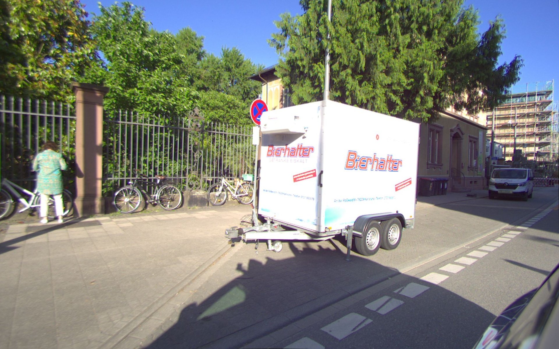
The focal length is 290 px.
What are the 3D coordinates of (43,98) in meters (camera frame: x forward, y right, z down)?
(8.03, -6.46, -1.94)

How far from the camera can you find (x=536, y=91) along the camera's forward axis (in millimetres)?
60658

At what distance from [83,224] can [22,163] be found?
211 centimetres

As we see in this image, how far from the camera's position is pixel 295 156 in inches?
203

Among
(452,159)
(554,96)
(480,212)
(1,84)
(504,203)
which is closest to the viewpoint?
(1,84)

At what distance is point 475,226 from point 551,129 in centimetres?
7259

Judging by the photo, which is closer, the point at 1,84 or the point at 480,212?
the point at 1,84

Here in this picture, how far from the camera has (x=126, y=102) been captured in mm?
10399

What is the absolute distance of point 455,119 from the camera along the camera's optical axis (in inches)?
871

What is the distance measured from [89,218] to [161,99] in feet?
12.3

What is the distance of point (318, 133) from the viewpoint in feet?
15.5

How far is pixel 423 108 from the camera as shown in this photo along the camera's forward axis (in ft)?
44.6

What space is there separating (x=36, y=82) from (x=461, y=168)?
26731 mm

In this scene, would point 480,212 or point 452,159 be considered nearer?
point 480,212

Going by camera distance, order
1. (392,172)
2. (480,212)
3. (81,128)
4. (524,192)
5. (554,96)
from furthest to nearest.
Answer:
(554,96)
(524,192)
(480,212)
(81,128)
(392,172)

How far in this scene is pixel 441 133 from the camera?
67.8 feet

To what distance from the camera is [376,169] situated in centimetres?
544

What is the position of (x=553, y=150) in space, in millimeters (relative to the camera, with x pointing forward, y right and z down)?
(60388, 57911, -4208)

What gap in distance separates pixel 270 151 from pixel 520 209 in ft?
40.3

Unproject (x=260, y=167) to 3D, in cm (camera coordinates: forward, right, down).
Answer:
(597, -32, -8)

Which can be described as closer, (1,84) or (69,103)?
(69,103)

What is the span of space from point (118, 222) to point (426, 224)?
26.1 ft

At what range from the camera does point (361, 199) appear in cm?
520
